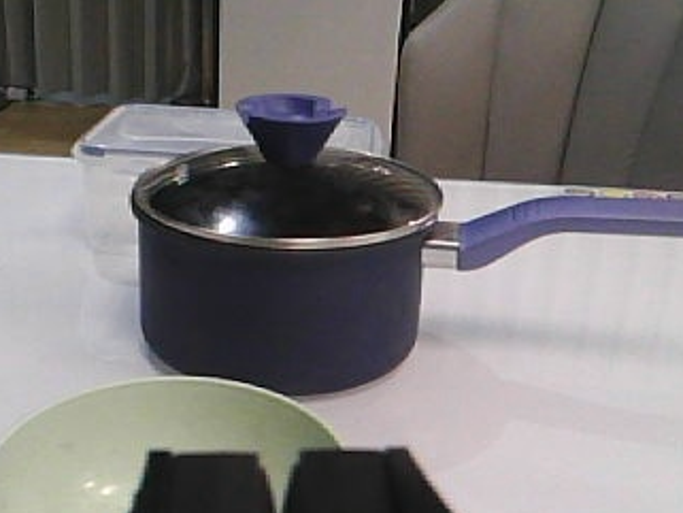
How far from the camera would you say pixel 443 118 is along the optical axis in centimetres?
163.1

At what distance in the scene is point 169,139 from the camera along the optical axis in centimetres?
72.0

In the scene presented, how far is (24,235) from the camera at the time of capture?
752 millimetres

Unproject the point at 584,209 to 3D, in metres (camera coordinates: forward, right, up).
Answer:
(0.568, 0.128, 0.025)

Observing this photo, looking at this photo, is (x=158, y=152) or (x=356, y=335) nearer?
(x=356, y=335)

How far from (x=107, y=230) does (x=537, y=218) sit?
0.323 meters

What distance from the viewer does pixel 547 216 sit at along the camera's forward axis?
56.9 cm

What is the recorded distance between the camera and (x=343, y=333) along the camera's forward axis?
544 mm

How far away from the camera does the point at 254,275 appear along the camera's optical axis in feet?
1.706

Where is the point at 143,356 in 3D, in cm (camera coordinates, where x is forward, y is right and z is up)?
(58.7, -11.2, -5.7)

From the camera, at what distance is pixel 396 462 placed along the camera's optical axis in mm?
113

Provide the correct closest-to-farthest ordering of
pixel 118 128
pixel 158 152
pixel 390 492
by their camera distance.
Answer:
1. pixel 390 492
2. pixel 158 152
3. pixel 118 128

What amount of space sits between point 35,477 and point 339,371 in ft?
0.597

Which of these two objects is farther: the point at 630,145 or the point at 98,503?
the point at 630,145

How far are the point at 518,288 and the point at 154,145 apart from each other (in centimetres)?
26.5

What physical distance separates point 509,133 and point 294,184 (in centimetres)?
113.7

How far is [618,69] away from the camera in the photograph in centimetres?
158.8

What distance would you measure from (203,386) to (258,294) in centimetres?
8.7

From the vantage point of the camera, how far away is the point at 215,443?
17.61 inches

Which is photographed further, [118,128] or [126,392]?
[118,128]

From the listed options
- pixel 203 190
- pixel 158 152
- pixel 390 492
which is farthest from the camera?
pixel 158 152

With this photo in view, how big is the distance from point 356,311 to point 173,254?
0.099 m

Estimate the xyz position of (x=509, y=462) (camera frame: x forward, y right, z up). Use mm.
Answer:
(511, 80, -99)
